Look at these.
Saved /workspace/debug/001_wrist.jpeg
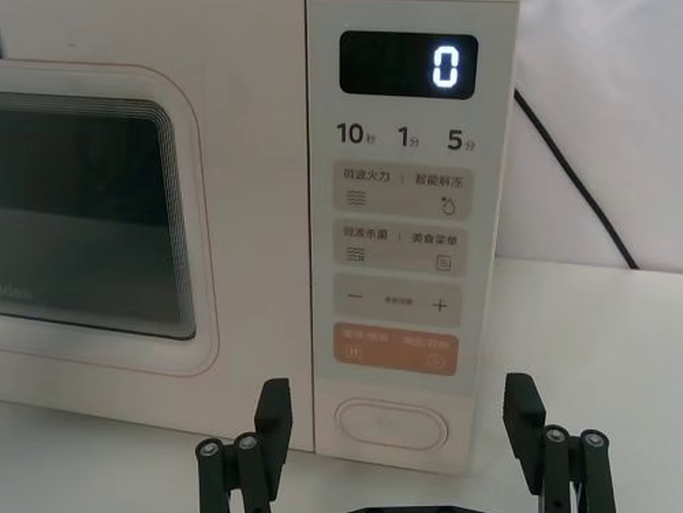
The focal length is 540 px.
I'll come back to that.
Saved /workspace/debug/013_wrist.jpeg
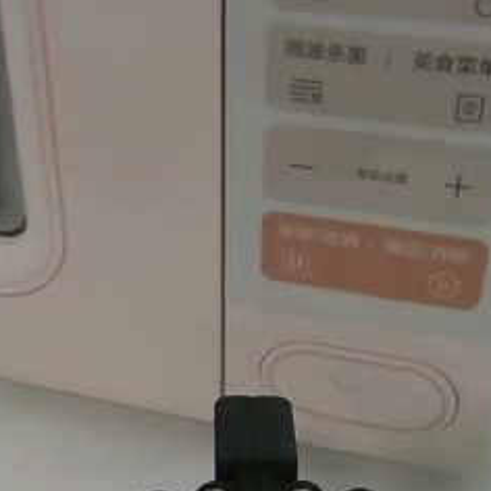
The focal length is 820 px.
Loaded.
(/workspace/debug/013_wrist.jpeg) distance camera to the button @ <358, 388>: 23.6 cm.
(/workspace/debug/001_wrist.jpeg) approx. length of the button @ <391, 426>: 5.6 cm.
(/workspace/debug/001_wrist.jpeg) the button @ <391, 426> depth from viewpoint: 26.7 cm.
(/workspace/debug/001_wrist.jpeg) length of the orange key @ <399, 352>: 5.8 cm.
